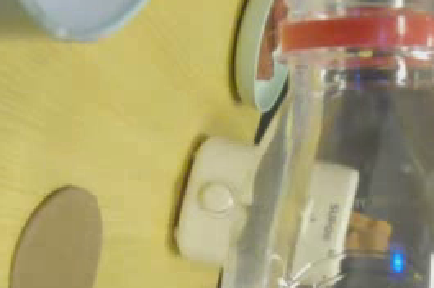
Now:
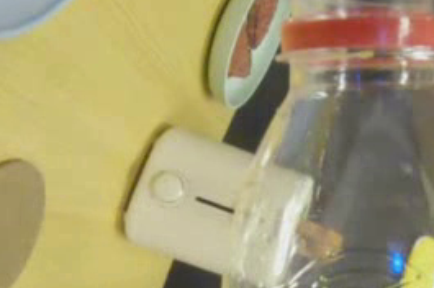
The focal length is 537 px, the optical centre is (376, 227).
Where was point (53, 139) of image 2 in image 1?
[101, 161]
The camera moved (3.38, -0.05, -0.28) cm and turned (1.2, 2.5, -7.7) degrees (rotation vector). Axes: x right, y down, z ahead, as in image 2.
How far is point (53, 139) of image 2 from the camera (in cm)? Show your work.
Same point in image 1: (101, 161)
Lens distortion: too large to triangulate
Estimated depth ≈ 31.3 cm
